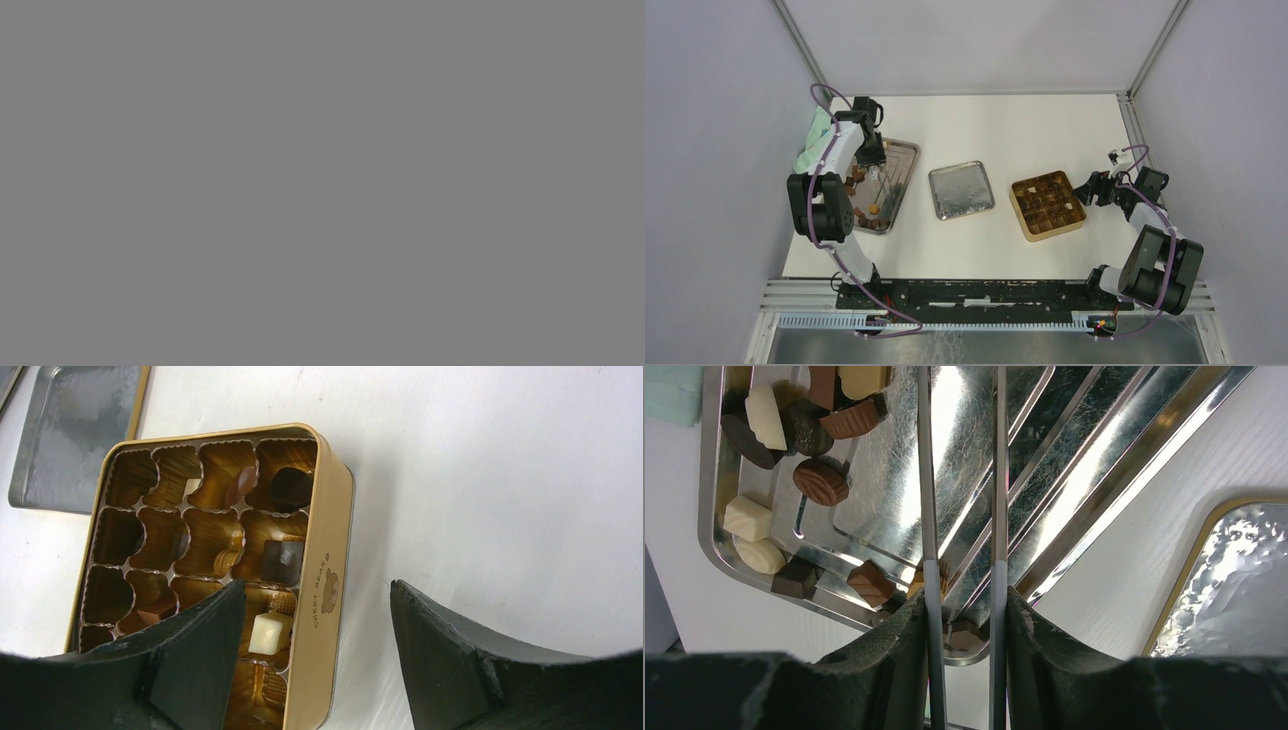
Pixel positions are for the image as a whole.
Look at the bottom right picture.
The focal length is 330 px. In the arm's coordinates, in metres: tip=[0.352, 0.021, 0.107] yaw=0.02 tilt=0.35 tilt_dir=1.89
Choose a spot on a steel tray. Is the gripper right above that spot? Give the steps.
Steel tray: pixel (708, 494)
Where the gripper would land: (982, 504)
Offset right in the picture ≈ -0.196 m
Offset up in the picture ≈ 0.006 m
Picture right, in the arm's axes = (cos(yaw), sin(yaw)) = (cos(0.02), sin(0.02)) = (1.000, 0.020)
Picture up, in the arm's axes = (-sin(yaw), cos(yaw)) = (-0.020, 1.000)
Move = offset right × picture right + offset up × picture up = -0.196 × (1.000, 0.020) + 0.006 × (-0.020, 1.000) = (-0.196, 0.002) m
New position = tip + move = (0.352, 0.021) + (-0.196, 0.002) = (0.156, 0.023) m
Length of the move = √((-0.196)² + 0.002²) = 0.196 m
Lined up (within 0.02 m)? 0.196 ≥ 0.02, so no
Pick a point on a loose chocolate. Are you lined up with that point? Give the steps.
Loose chocolate: pixel (820, 481)
Where the gripper would land: (982, 504)
Offset right in the picture ≈ -0.104 m
Offset up in the picture ≈ 0.020 m
Picture right, in the arm's axes = (cos(yaw), sin(yaw)) = (cos(0.02), sin(0.02)) = (1.000, 0.020)
Picture up, in the arm's axes = (-sin(yaw), cos(yaw)) = (-0.020, 1.000)
Move = offset right × picture right + offset up × picture up = -0.104 × (1.000, 0.020) + 0.020 × (-0.020, 1.000) = (-0.104, 0.018) m
New position = tip + move = (0.352, 0.021) + (-0.104, 0.018) = (0.248, 0.039) m
Length of the move = √((-0.104)² + 0.018²) = 0.106 m
Lined up (within 0.02 m)? 0.106 ≥ 0.02, so no
